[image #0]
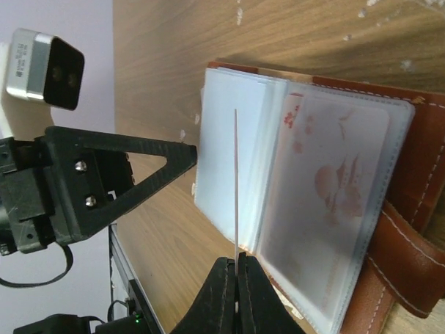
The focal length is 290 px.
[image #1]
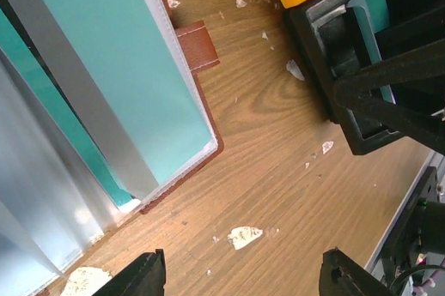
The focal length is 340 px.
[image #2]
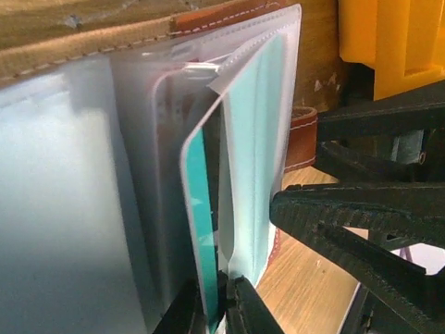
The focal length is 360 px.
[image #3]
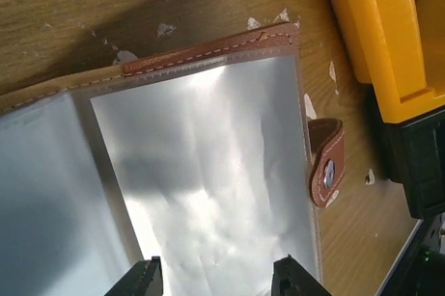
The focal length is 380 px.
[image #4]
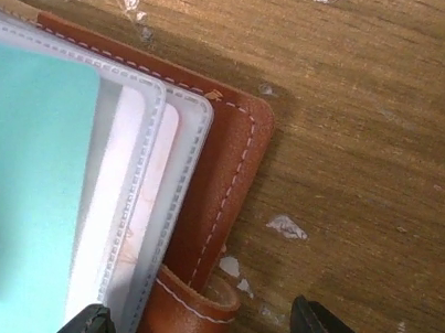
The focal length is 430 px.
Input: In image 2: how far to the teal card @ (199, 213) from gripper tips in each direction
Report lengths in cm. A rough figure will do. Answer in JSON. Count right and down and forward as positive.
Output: {"right_cm": 0, "down_cm": -3, "forward_cm": -1}
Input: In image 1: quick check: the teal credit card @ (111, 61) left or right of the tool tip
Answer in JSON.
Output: {"result": "left"}
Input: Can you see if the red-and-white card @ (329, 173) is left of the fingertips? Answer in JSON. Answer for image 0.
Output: {"result": false}
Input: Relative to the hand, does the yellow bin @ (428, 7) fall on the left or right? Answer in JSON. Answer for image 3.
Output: {"result": "right"}
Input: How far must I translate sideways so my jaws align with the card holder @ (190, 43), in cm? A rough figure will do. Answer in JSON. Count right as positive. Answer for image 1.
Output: {"right_cm": -2}
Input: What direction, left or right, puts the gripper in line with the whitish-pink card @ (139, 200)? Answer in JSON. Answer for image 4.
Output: {"result": "left"}
